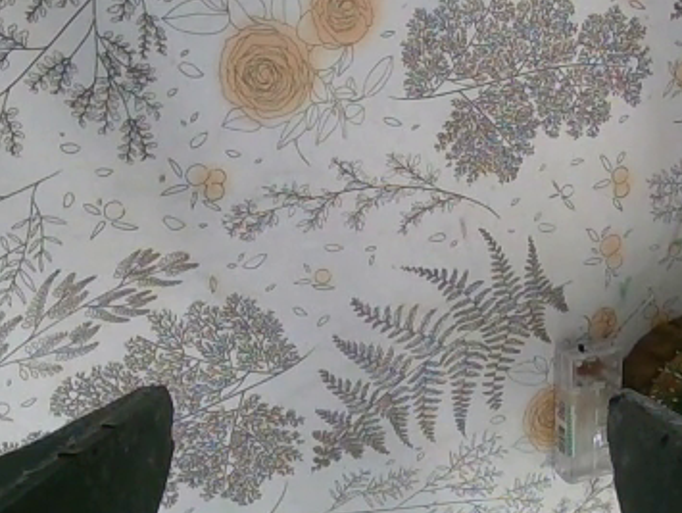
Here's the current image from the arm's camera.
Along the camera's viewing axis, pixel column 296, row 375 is 356 mm out.
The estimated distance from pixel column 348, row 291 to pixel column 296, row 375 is 47 mm.
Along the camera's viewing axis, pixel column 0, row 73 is 294 mm out.
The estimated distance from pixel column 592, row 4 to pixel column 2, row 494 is 342 mm.
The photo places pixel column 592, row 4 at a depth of 353 mm.
